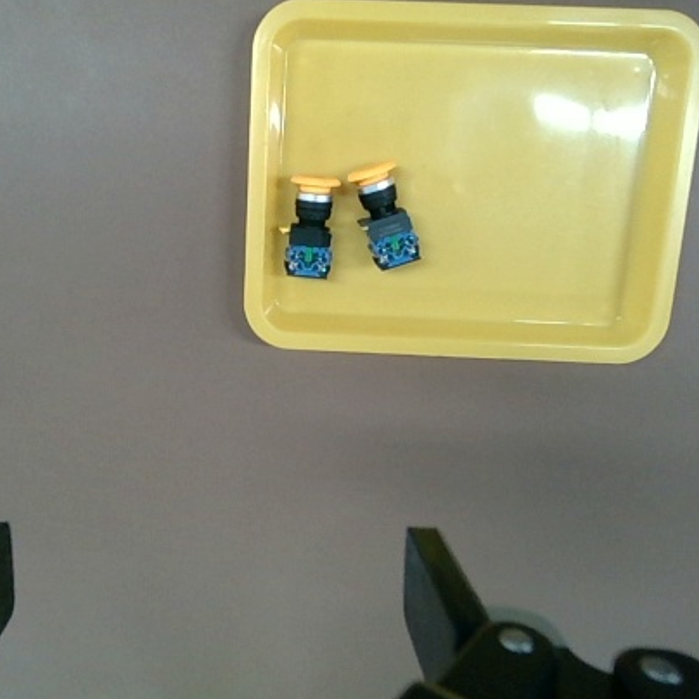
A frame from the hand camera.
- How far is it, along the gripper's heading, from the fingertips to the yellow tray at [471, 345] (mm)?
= 372
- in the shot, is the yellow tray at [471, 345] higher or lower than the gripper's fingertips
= higher
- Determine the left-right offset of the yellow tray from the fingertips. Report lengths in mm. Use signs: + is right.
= +185
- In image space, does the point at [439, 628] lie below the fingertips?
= yes
